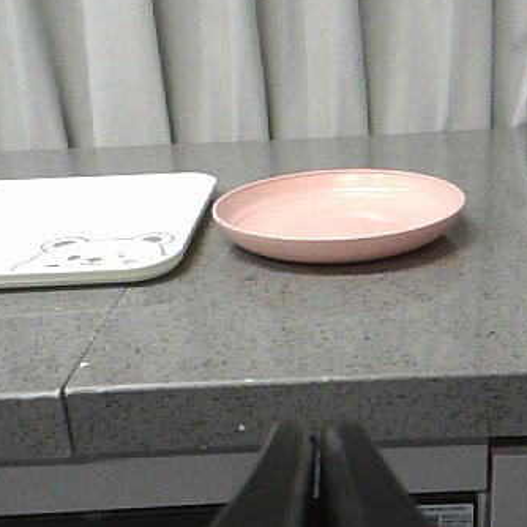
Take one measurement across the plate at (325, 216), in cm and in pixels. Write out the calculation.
Physical size: about 18.9 cm
Edges: (213, 216), (458, 216)
Size in pixels = 458 - 213 = 245 px
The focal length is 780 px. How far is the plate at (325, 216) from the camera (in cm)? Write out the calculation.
Distance from the camera = focal length * physical size / size in pixels = 780 * 18.9 / 245 = 60.2 cm
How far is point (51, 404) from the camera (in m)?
0.412
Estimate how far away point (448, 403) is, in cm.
41.5
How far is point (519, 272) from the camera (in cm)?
53.5
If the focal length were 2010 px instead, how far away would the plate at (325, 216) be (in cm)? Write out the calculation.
Distance from the camera = focal length * physical size / size in pixels = 2010 * 18.9 / 245 = 155.1 cm
